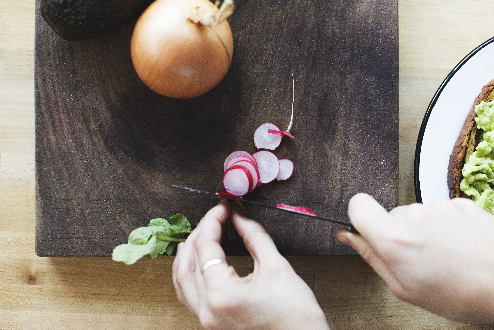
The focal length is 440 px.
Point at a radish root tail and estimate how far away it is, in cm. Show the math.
Pixel: (292, 104)
Edges: (289, 132), (293, 73)
Size in the image = sqrt((293 - 289)**2 + (132 - 73)**2) = 59 px
Physical size ~ 5.2 cm
Distance from the camera = focal length * physical size / size in the image = 440 * 5.2 / 59 = 38.8 cm
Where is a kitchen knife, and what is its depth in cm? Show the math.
Pixel: (277, 207)
Edges: (173, 184), (357, 232)
Size in the image = sqrt((357 - 173)**2 + (232 - 184)**2) = 190 px
Physical size ~ 14.6 cm
Distance from the camera = focal length * physical size / size in the image = 440 * 14.6 / 190 = 33.8 cm
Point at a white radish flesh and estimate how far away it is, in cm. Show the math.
Pixel: (267, 165)
Edges: (263, 150), (270, 181)
Size in the image = sqrt((270 - 263)**2 + (181 - 150)**2) = 32 px
Physical size ~ 2.8 cm
Distance from the camera = focal length * physical size / size in the image = 440 * 2.8 / 32 = 38.5 cm
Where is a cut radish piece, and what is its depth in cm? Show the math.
Pixel: (297, 210)
Edges: (276, 205), (316, 213)
Size in the image = sqrt((316 - 276)**2 + (213 - 205)**2) = 41 px
Physical size ~ 3.3 cm
Distance from the camera = focal length * physical size / size in the image = 440 * 3.3 / 41 = 35.4 cm
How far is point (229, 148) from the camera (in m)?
0.392
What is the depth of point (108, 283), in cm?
42.5
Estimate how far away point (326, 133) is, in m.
0.394
